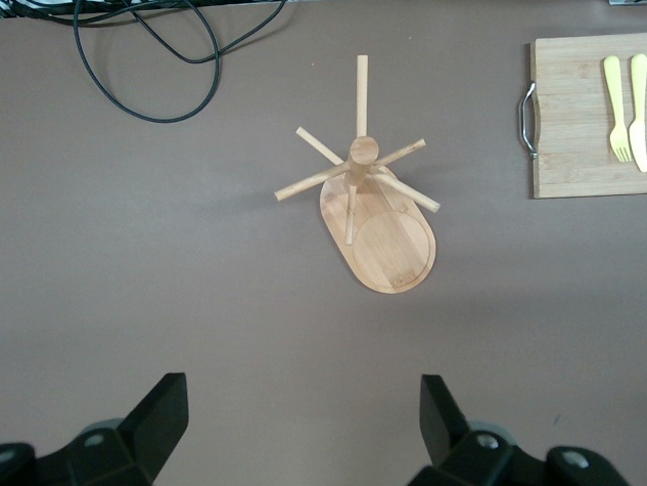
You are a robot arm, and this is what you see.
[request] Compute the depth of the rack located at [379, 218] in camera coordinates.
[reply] 61.4 centimeters
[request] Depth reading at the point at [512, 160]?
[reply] 61.7 centimeters
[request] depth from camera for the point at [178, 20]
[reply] 62.1 centimeters
